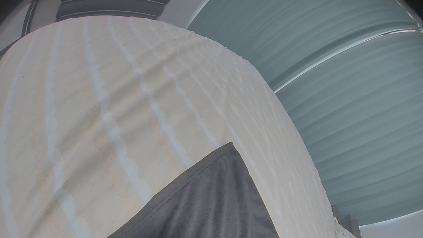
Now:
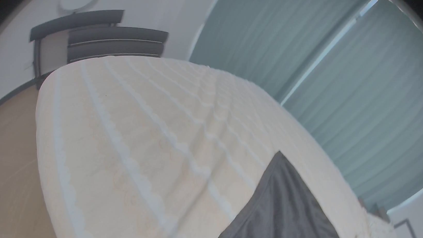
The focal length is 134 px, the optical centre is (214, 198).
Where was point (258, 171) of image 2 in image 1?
[171, 173]
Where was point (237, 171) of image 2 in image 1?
[126, 174]
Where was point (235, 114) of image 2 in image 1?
[183, 85]
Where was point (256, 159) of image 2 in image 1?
[179, 154]
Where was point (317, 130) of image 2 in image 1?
[307, 127]
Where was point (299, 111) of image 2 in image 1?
[293, 103]
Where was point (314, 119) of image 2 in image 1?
[306, 115]
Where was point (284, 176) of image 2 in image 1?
[220, 182]
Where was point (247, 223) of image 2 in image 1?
out of view
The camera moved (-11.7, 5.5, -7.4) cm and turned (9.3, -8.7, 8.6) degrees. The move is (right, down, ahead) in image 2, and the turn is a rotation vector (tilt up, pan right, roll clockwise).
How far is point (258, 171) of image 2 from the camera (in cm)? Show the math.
Match in image 1: (171, 173)
Lens distortion: small
With the camera's turn undone = (171, 173) rotated by (-9.3, 8.7, -8.6) degrees = (191, 200)
Parallax in x = 191 - 258 = -67 px
Pixels from centre = 191 - 214 = -23 px
Depth = (focal length * move right - pixels from centre * move ahead) / parallax = (134 * (-11.7) - (-23) * (-7.4)) / (-67) = (-1567.8 - 170.2) / (-67) = -1738 / (-67) = 25.9 cm
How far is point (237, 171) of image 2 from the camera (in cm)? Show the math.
Match in image 1: (126, 174)
Lens distortion: too large to triangulate
Depth by eye ≈ 22.3 cm
